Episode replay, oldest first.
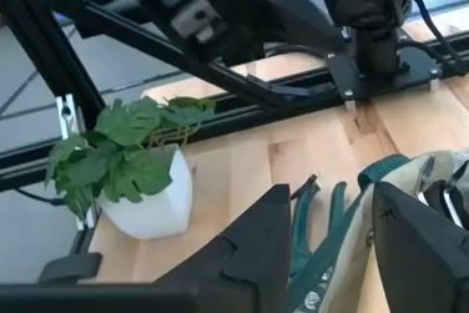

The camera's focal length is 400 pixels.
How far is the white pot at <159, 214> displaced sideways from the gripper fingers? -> 135 mm to the left
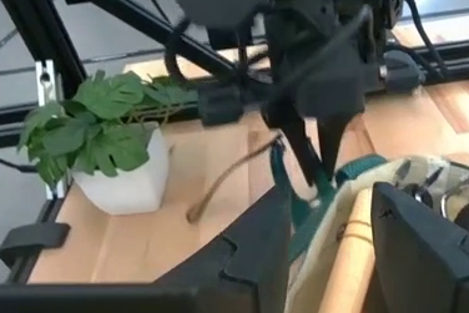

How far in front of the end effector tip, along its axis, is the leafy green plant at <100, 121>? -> About 212 mm
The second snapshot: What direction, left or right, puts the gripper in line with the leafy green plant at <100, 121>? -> Left
